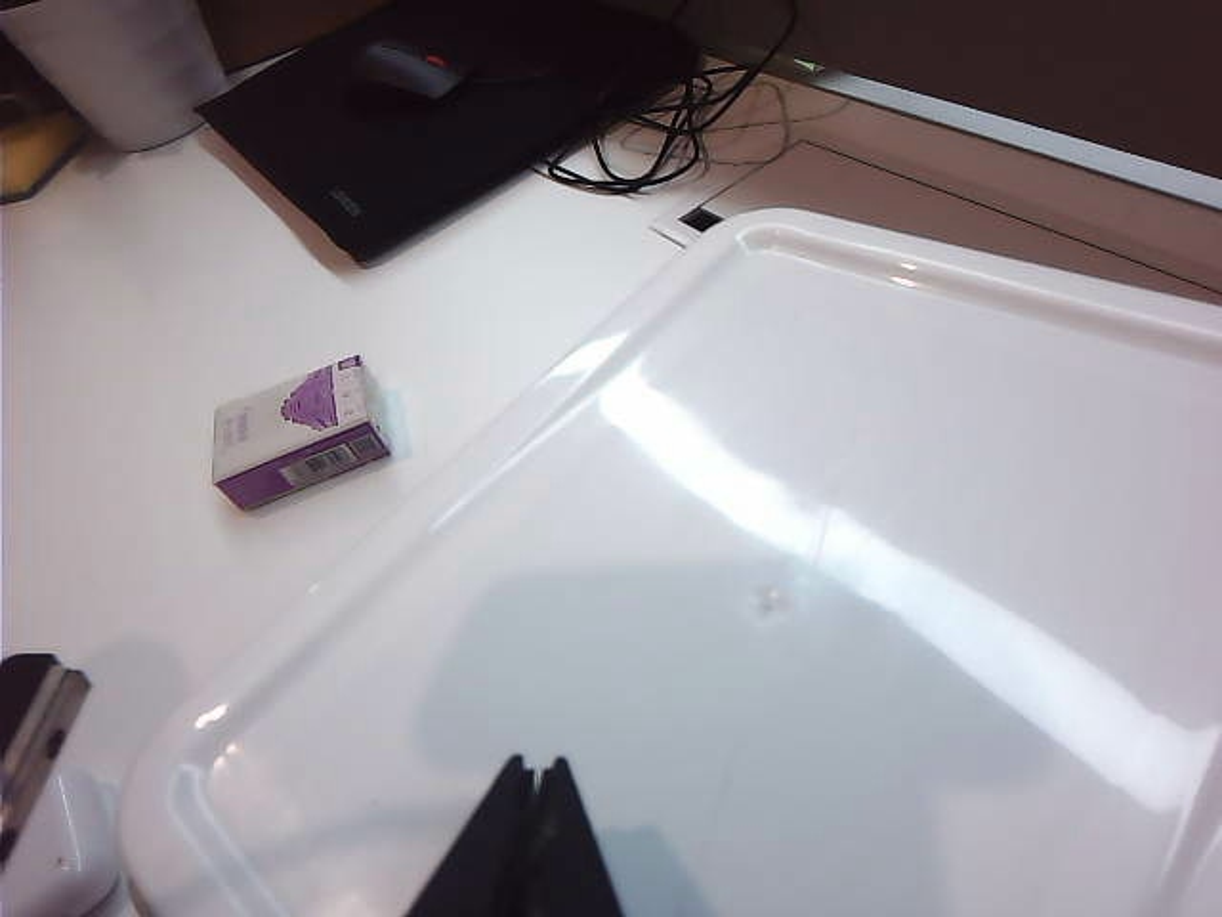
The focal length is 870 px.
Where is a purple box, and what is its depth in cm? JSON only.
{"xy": [287, 438], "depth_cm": 39.5}
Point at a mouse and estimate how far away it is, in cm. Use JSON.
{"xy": [388, 62], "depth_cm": 63.5}
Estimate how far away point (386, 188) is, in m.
0.557
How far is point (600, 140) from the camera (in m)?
0.578
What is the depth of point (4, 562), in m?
0.430
